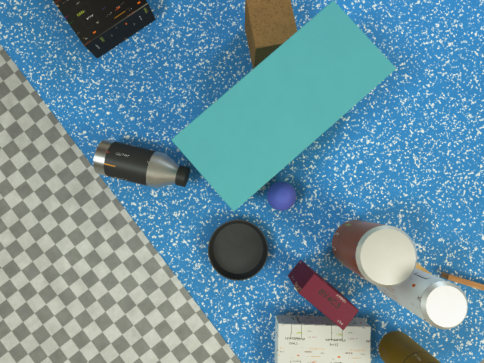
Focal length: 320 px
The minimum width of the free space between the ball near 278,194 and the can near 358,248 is 7.8 centimetres.
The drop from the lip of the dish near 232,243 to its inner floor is 1.5 centimetres.
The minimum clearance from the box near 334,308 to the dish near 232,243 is 4.2 centimetres.
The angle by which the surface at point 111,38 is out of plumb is 0°.
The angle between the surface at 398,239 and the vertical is 90°.
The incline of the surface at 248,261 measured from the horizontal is 0°.
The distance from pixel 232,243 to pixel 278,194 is 10.5 centimetres.
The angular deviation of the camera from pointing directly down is 3°.
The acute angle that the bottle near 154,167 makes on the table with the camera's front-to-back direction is 78°.
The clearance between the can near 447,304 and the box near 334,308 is 5.7 centimetres.
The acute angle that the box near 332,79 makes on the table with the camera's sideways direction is 41°.
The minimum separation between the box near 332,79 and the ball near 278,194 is 0.9 centimetres.
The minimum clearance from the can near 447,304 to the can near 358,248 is 0.8 centimetres.
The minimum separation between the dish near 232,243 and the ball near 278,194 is 3.6 centimetres.
